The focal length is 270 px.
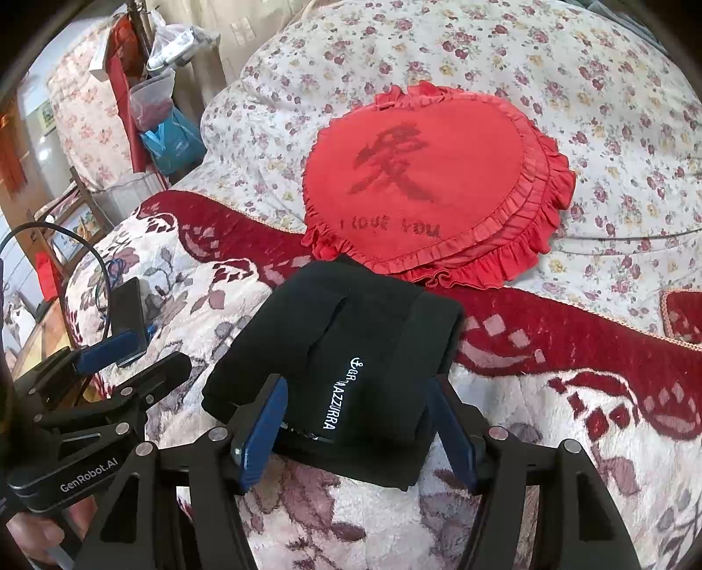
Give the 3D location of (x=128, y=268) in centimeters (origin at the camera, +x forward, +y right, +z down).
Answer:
(39.1, -44.0, -8.3)

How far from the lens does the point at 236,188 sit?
573 mm

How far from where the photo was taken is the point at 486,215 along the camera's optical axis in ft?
0.89

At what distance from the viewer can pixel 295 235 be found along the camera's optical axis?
1.498 feet

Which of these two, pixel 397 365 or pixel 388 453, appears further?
pixel 397 365

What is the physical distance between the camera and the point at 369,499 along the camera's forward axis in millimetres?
166

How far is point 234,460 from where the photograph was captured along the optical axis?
0.07 m

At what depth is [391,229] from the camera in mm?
313

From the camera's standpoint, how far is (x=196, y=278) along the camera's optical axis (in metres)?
0.44

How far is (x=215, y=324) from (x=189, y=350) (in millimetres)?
50

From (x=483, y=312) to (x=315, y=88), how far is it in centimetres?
57.1

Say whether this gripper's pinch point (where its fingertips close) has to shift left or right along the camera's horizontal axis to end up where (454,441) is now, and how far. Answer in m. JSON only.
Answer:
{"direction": "right", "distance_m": 0.033}

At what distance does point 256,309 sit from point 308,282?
0.10 meters

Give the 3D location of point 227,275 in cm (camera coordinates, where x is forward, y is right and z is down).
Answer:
(41.3, -20.7, -5.9)

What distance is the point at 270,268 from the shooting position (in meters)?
0.39

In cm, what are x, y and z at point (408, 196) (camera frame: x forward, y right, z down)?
(29.9, 6.6, -13.6)

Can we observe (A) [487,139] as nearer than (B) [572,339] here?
No

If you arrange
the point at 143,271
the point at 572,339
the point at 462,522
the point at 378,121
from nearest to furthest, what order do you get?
the point at 462,522, the point at 572,339, the point at 378,121, the point at 143,271

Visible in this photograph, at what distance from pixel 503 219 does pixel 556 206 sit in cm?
10.0

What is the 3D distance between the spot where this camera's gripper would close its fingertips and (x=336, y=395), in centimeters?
6.4

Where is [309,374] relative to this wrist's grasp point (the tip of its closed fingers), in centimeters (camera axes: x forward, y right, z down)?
(7.3, -3.5, 1.3)

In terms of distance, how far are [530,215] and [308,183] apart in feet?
1.06

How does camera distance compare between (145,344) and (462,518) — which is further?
(145,344)

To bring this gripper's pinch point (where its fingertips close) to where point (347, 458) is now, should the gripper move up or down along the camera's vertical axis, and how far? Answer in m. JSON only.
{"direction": "down", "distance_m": 0.067}

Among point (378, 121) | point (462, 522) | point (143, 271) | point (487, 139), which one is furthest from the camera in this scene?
point (143, 271)

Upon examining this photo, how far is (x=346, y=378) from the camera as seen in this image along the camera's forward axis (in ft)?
0.65

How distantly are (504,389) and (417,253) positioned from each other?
182 millimetres
